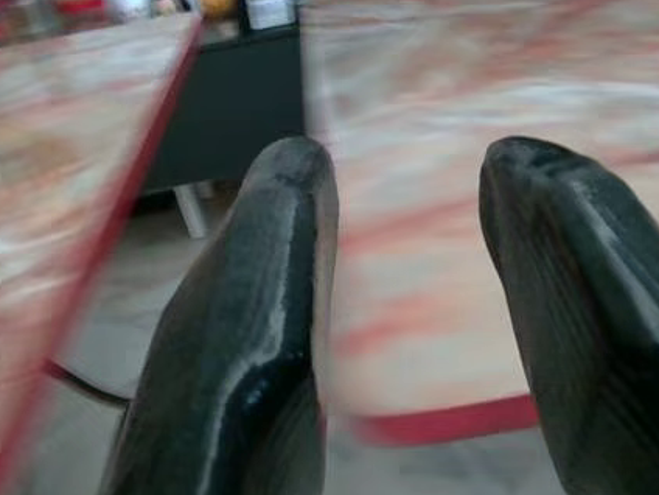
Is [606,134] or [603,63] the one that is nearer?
[606,134]

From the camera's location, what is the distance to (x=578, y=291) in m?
0.064

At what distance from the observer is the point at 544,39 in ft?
1.563

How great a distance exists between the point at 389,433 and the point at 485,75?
0.311 metres

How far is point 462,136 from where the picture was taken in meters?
0.347

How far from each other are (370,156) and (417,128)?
42mm

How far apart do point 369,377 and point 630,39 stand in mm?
363

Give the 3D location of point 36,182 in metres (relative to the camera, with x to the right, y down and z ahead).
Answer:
(-0.191, -0.042, 0.415)

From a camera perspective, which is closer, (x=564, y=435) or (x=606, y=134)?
(x=564, y=435)

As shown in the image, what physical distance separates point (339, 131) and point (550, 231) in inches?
12.89

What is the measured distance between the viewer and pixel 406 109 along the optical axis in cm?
40.1

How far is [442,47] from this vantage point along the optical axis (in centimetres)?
50.9

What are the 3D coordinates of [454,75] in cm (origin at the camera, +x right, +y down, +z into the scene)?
(8.9, -12.2, 44.3)

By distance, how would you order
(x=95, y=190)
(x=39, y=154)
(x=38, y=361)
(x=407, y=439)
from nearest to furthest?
(x=407, y=439) → (x=38, y=361) → (x=95, y=190) → (x=39, y=154)

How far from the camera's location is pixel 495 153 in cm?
9.2

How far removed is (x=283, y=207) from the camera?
0.071 meters

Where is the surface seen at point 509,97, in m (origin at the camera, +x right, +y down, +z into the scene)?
(0.111, -0.093, 0.385)

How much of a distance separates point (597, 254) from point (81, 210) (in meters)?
0.343

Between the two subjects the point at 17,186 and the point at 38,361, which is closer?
the point at 38,361

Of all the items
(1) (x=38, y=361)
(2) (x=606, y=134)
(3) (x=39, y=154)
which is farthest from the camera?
(3) (x=39, y=154)

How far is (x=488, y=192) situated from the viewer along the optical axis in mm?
95

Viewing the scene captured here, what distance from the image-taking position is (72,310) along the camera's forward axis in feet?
0.974

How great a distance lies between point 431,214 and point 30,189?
26.9 cm
